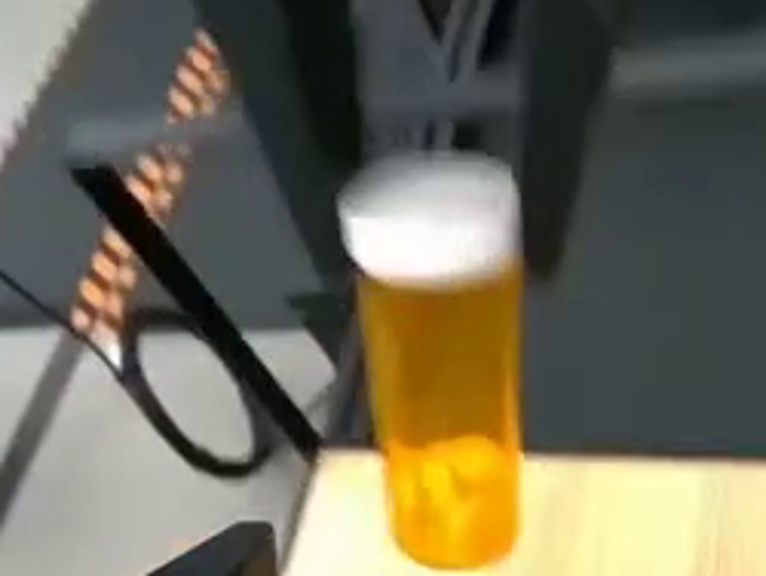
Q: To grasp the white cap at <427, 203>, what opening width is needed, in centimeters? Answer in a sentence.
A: It measures about 2.5 cm.
